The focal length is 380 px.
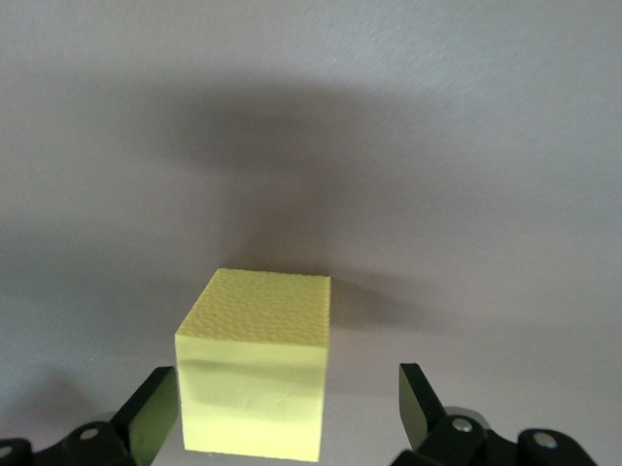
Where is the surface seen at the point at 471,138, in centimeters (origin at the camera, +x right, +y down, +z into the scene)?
(7.2, -4.4, 16.9)

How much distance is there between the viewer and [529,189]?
176mm

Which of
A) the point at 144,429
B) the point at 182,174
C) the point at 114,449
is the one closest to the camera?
the point at 114,449

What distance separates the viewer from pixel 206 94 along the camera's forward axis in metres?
0.169

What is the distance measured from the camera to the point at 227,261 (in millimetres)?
198

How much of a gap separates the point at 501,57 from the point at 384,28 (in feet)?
0.167

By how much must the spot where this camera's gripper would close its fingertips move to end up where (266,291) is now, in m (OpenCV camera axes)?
(-0.011, -0.033, 0.014)

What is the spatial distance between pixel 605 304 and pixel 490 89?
129mm

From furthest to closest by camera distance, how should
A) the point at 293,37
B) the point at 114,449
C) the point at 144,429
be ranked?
the point at 293,37 → the point at 144,429 → the point at 114,449

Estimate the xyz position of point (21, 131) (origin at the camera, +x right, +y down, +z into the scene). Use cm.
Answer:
(-14.0, -5.0, 17.9)

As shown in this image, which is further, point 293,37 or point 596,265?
point 596,265

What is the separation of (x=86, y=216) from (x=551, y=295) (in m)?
0.245

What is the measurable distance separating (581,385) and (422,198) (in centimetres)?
14.9

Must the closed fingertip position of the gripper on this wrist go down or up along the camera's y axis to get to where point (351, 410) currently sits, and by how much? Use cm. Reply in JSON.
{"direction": "down", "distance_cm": 4.7}

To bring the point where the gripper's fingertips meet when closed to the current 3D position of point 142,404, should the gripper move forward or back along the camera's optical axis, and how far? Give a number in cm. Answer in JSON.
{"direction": "back", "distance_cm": 4.4}

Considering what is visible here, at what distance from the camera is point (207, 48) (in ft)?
0.531

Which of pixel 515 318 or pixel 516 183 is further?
pixel 515 318

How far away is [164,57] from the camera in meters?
0.164

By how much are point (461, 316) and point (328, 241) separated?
0.083 metres

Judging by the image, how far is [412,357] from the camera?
0.696 feet

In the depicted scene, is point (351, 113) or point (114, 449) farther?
point (351, 113)

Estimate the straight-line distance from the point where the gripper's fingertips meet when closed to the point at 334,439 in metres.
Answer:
0.104

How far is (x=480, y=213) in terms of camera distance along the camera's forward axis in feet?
0.594

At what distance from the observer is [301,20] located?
0.513ft

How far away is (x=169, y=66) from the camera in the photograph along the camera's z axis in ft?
0.542

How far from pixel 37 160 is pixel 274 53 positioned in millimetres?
128

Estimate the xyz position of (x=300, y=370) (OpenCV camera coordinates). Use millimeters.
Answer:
(-5, 53, 146)
